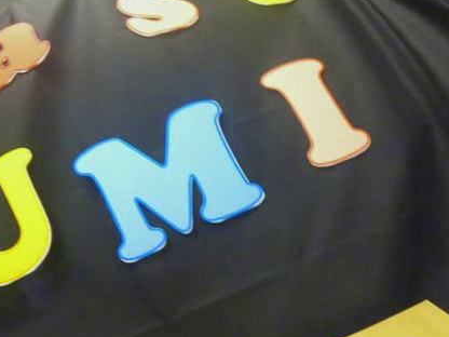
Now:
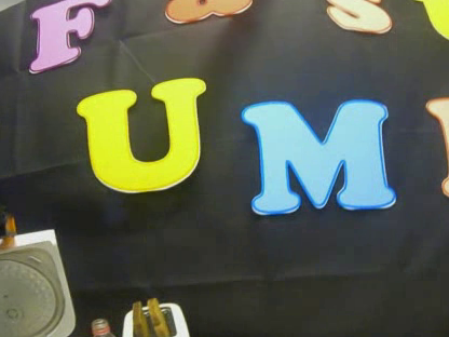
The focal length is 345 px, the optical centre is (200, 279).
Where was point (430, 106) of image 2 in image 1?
[264, 81]
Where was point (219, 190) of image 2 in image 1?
[85, 251]
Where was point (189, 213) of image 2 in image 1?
[68, 283]
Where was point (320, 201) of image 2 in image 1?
[185, 225]
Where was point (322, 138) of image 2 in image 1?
[161, 161]
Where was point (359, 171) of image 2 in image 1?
[213, 178]
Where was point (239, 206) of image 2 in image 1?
[108, 261]
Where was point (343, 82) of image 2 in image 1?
[165, 93]
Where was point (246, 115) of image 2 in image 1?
[79, 166]
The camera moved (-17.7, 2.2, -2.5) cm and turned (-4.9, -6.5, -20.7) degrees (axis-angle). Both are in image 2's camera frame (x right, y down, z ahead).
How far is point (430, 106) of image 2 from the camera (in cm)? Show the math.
In image 1: (264, 81)
Lens distortion: too large to triangulate
Estimated depth ≈ 60.6 cm
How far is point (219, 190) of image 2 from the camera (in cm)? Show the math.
In image 1: (85, 251)
Lens distortion: too large to triangulate
Estimated depth ≈ 79.8 cm
